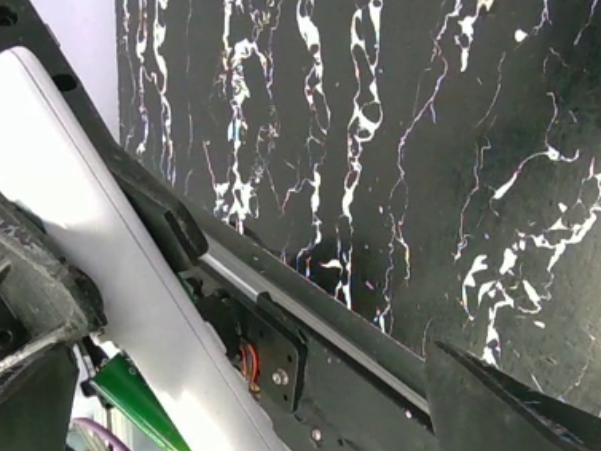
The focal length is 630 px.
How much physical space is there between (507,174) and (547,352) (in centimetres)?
9.3

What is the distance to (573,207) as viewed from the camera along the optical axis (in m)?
0.301

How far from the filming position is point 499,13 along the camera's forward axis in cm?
31.4

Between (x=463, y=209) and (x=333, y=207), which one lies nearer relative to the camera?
(x=463, y=209)

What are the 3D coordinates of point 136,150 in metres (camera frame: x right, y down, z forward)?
(-0.181, -0.082, 0.683)

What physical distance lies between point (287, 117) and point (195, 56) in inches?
5.37

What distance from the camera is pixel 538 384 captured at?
33.1 centimetres

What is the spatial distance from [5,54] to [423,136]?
0.869ft

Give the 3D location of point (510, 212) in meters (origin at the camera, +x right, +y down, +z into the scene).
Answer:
(0.107, -0.006, 0.326)

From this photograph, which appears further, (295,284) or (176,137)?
(176,137)

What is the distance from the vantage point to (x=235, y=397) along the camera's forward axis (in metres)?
0.139

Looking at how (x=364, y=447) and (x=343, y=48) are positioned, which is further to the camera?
(x=364, y=447)

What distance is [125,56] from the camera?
66.0 cm

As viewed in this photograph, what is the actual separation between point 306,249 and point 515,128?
19.3 centimetres

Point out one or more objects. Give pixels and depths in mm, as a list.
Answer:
- green strip (145, 411): 145 mm

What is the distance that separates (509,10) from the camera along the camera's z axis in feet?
1.017

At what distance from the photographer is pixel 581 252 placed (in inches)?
11.83

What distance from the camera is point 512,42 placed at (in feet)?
1.020
